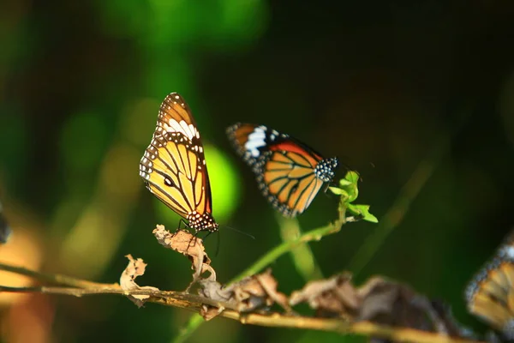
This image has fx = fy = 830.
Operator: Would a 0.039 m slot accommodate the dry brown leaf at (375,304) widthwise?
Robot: Yes.
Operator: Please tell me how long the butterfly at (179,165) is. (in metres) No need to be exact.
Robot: 0.05 m.
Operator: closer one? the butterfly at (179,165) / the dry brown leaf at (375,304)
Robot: The dry brown leaf.
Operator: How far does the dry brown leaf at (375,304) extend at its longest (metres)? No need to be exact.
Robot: 0.05 m.
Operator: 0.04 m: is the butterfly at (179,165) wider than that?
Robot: No.
